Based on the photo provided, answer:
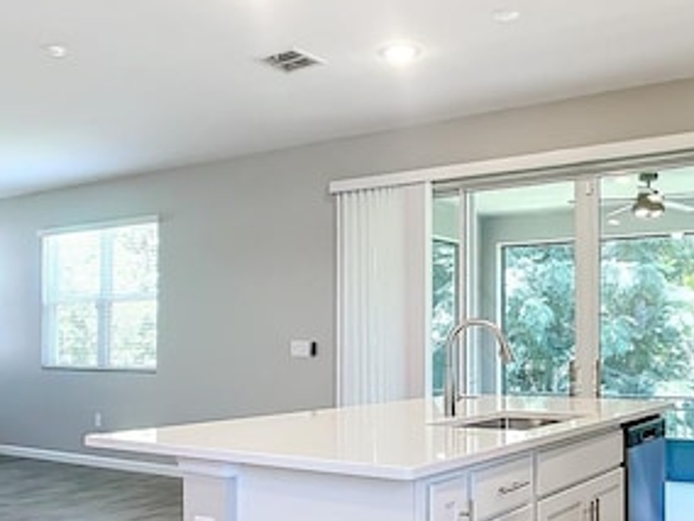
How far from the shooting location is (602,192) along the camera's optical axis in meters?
5.41

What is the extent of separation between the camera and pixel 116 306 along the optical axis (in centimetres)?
800

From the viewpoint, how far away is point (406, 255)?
19.5 ft

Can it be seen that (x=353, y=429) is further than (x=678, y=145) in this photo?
No

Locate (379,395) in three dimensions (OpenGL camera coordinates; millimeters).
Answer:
(240, -989, -6015)

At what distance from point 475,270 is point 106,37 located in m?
2.97

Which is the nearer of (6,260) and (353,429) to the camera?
(353,429)

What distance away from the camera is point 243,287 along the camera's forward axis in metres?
6.94

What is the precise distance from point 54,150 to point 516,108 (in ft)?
12.0

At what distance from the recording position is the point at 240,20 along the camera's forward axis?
4123mm

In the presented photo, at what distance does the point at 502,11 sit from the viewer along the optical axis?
4.02 meters

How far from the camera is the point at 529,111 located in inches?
221

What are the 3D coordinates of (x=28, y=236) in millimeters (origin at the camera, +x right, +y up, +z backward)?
(-3308, 228, -8762)

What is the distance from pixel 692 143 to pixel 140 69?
3193 mm

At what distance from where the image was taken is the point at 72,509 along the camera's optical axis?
5.72 meters

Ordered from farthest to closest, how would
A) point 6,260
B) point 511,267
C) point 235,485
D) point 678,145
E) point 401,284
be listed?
point 6,260 > point 511,267 > point 401,284 > point 678,145 > point 235,485

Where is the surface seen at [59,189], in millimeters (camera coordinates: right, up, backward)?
(-2866, 681, -8476)

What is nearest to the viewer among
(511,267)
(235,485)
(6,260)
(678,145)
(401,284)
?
(235,485)

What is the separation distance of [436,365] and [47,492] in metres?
3.20

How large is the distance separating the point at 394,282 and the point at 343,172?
3.27ft

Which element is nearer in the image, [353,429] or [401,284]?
[353,429]

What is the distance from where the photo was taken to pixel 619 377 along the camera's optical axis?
5.91 m

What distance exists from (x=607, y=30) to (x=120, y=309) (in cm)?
530
